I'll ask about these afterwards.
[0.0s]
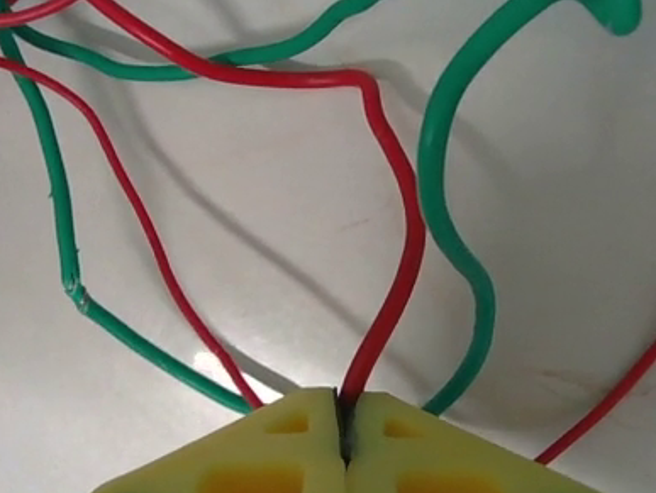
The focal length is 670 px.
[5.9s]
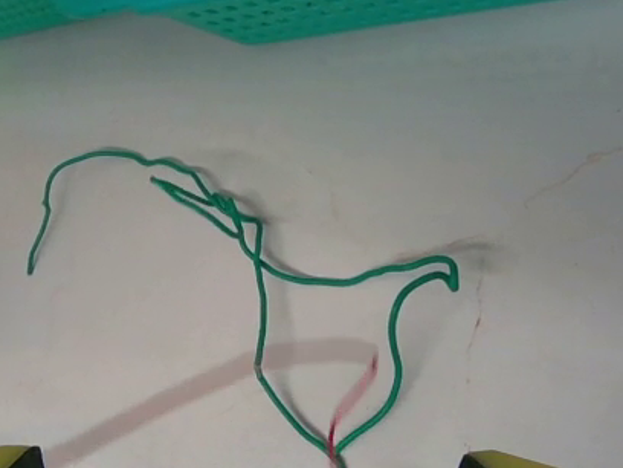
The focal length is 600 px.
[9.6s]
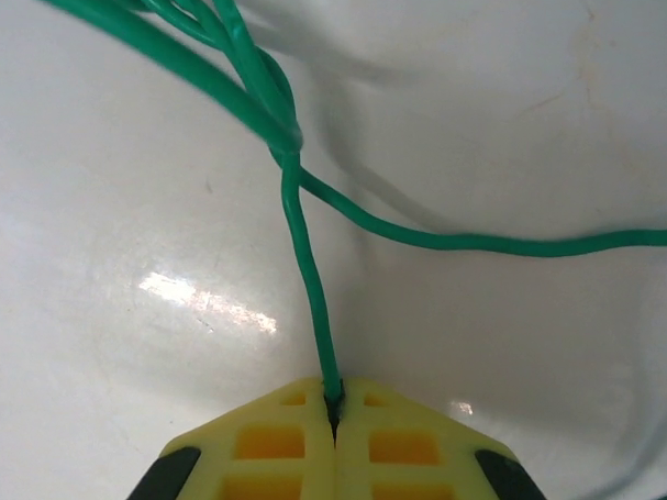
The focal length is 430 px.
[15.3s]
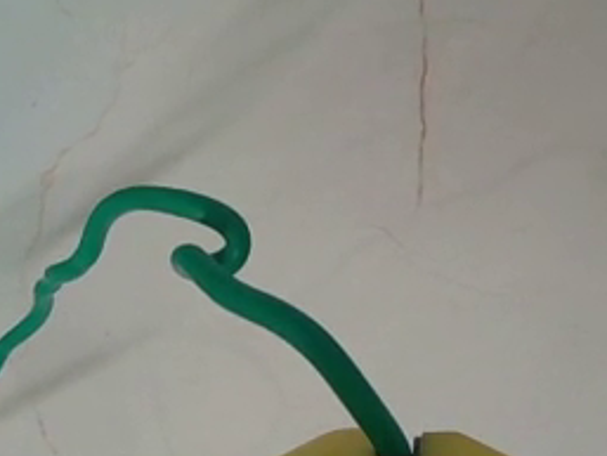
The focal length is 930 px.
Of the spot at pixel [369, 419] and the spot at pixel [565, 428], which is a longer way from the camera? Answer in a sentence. The spot at pixel [565, 428] lies farther out.
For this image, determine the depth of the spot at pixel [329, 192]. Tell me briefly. Approximately 194 mm.
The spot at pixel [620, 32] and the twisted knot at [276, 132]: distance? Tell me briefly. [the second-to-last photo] Estimated: 60 mm.
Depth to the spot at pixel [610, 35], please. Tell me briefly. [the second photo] Roughly 247 mm.
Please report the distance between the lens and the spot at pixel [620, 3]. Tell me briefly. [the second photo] Around 248 mm.
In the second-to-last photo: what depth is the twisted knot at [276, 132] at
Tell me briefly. 71 mm or so.
